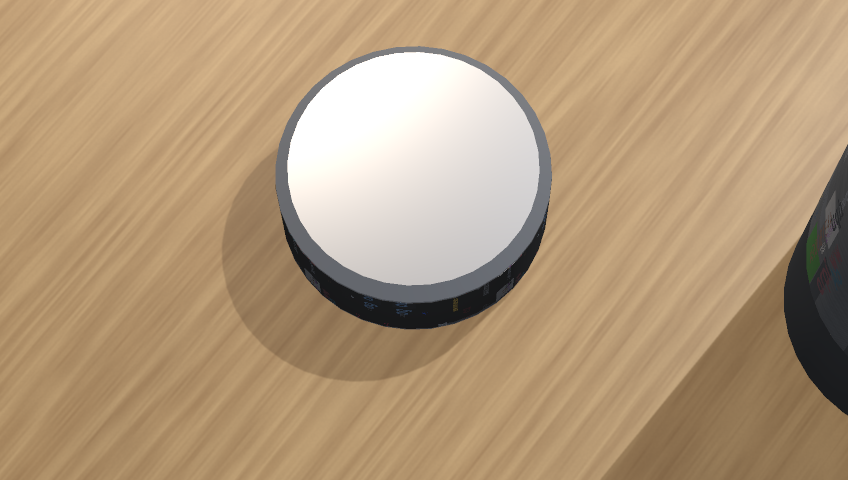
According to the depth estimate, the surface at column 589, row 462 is 23 inches from the camera.
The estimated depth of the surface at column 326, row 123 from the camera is 23 inches.
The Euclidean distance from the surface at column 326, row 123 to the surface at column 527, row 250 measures 3 inches.
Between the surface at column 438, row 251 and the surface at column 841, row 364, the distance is 5 inches.
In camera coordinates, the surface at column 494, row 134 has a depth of 23 inches.
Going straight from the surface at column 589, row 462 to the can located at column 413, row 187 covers 4 inches.
